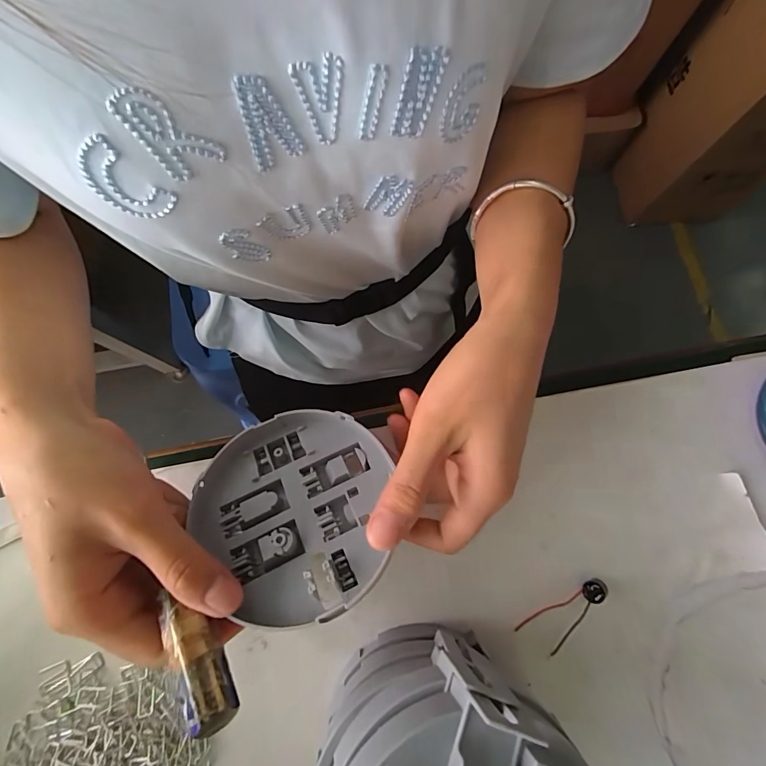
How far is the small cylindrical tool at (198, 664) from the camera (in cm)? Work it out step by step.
Opposite edges: (163, 590), (208, 737)
Real span parallel to the image plane ≈ 6.2 cm
Span in pixels = √((208 − 163)² + (737 − 590)²) = 154 px
Focal length ≈ 400 px
Distance from the camera = focal length × real span / span in pixels = 400 × 6.2 / 154 = 16.1 cm
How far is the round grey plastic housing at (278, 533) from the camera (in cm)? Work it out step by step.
Opposite edges: (286, 412), (286, 629)
Real span parallel to the image plane ≈ 11.5 cm
Span in pixels = 629 − 412 = 217 px
Distance from the camera = focal length × real span / span in pixels = 400 × 11.5 / 217 = 21.2 cm
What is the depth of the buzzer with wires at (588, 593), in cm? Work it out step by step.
Opposite edges: (607, 591), (548, 656)
Real span parallel to the image plane ≈ 5.1 cm
Span in pixels = √((607 − 548)² + (656 − 591)²) = 88 px
Distance from the camera = focal length × real span / span in pixels = 400 × 5.1 / 88 = 23.2 cm
